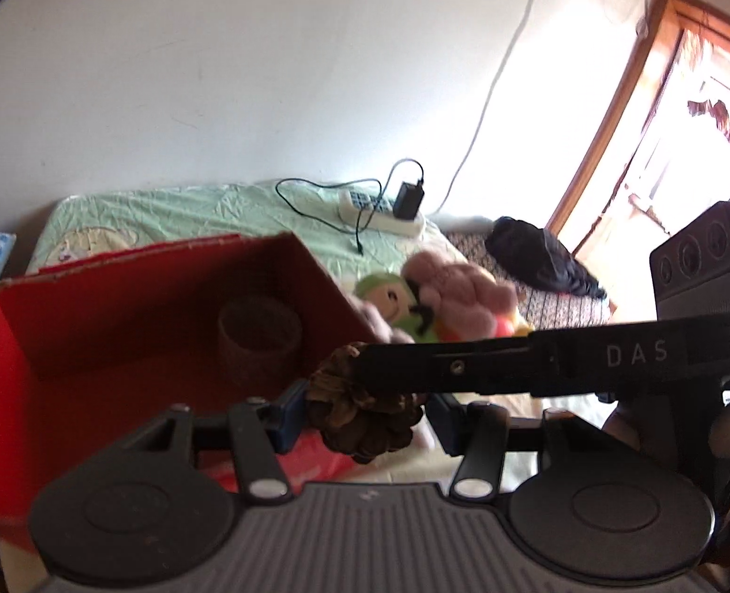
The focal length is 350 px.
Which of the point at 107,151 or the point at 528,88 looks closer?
the point at 107,151

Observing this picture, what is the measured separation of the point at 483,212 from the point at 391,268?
688mm

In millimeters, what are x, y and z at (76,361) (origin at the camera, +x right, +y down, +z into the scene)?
(-277, 61, 245)

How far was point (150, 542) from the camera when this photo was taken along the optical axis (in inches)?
1.51

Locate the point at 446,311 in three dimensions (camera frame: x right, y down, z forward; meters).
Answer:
(0.092, 0.017, 0.384)

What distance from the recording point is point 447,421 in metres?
0.105

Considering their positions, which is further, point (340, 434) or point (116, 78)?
point (116, 78)

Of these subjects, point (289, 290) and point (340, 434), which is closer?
point (340, 434)

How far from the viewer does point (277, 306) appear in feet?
1.133

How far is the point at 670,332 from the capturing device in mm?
68

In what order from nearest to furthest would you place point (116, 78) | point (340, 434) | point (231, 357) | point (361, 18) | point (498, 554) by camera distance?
point (498, 554)
point (340, 434)
point (231, 357)
point (116, 78)
point (361, 18)

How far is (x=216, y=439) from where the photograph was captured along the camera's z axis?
0.089m

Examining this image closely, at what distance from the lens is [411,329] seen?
1.227 feet

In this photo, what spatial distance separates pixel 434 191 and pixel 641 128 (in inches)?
48.99

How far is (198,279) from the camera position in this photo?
286 millimetres

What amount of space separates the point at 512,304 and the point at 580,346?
1.006ft

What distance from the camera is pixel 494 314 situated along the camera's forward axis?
371 millimetres

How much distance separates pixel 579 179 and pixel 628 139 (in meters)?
0.373

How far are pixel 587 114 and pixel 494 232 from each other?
0.658 m

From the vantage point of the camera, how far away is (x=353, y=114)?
658 millimetres

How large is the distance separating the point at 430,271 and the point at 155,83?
0.536 m

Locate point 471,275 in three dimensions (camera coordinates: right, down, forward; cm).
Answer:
(12.7, -2.6, 40.6)

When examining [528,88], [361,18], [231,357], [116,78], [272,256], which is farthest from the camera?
[528,88]
